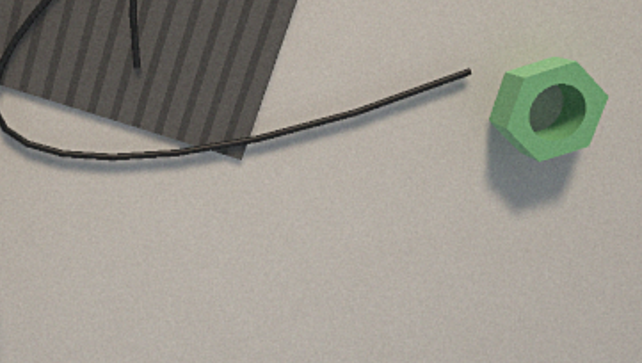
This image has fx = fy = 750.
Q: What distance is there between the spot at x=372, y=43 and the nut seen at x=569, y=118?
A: 9.5 cm
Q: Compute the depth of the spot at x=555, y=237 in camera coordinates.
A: 38.8 cm
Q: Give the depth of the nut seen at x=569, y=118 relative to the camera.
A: 36.2 cm
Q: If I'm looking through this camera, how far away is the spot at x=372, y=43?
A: 34.6 cm
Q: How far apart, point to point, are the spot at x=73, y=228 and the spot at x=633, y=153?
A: 26.6 cm
